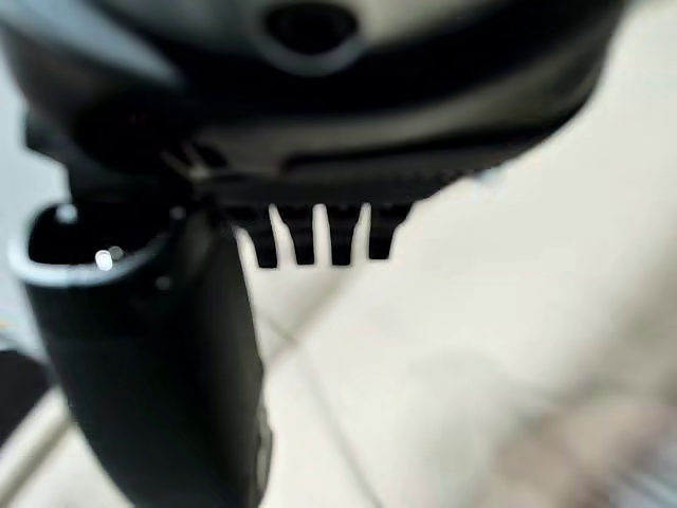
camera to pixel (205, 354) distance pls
~7.2 cm.

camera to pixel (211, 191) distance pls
~6.7 cm.

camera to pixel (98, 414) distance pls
~6.7 cm.

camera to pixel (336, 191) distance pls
~7.1 cm.

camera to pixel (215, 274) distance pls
~7.3 cm.

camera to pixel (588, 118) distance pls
~50.4 cm.

